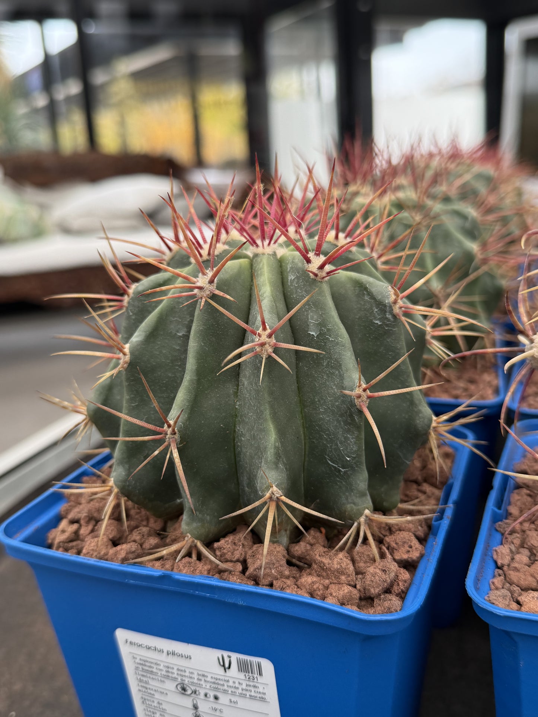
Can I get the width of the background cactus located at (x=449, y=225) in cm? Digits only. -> 10.1
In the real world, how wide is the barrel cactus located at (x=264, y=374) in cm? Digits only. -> 11.4
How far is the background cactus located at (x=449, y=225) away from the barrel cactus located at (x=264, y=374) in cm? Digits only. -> 17.0
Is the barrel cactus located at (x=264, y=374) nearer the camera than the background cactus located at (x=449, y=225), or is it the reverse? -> barrel cactus
